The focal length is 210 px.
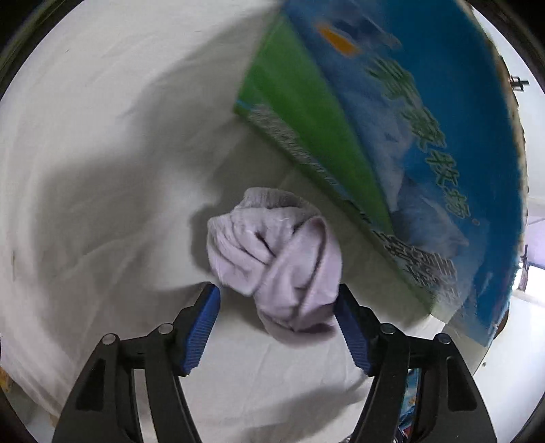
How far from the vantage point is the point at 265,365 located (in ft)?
0.31

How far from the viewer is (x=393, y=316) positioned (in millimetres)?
132

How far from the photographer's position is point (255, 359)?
0.09 meters

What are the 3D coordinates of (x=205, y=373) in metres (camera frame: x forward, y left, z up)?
(0.086, 0.036, -0.074)

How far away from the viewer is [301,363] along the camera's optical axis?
0.337 feet

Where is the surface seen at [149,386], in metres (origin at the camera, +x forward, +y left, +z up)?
(0.040, 0.036, -0.044)

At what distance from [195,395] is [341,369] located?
0.10 metres

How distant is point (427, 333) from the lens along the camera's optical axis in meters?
0.17

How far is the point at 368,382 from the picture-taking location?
139mm

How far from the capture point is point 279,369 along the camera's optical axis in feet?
0.32

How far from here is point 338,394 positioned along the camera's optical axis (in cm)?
12.3

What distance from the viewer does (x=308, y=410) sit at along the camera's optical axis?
115mm

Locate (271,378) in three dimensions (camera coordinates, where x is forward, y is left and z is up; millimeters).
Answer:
(97, 2, -83)
